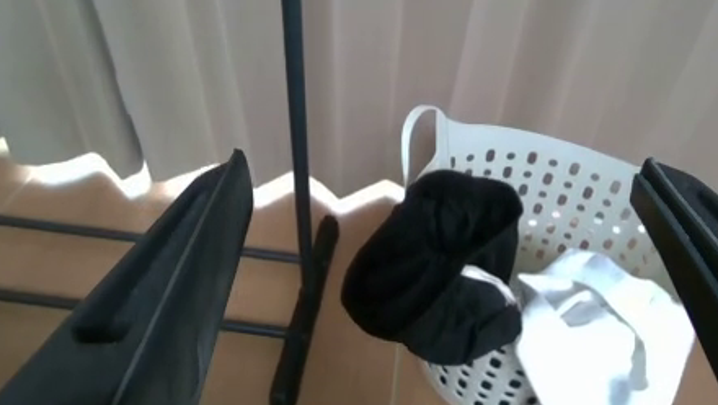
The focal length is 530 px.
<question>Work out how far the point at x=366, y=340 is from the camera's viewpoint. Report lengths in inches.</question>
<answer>37.1</answer>
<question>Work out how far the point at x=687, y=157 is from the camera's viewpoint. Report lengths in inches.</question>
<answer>38.3</answer>
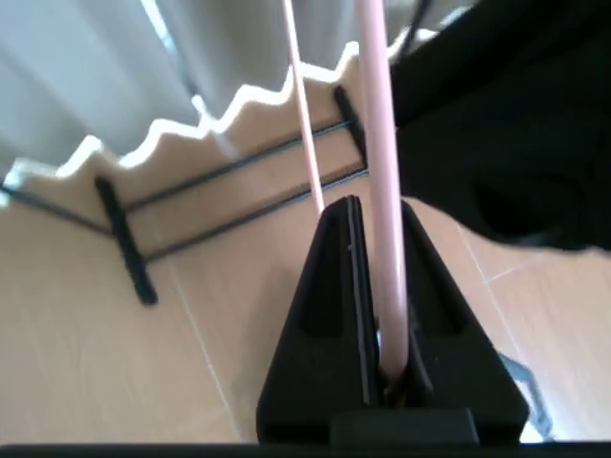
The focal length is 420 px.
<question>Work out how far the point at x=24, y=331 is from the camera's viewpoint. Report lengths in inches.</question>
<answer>47.6</answer>
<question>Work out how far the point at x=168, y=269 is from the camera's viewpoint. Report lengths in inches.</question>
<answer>48.8</answer>
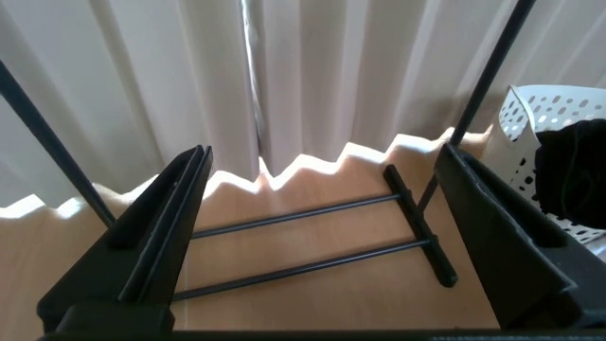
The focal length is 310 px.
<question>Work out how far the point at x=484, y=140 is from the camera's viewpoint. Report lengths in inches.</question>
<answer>44.3</answer>
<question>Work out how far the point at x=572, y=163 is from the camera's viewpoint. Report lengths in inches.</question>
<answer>23.6</answer>
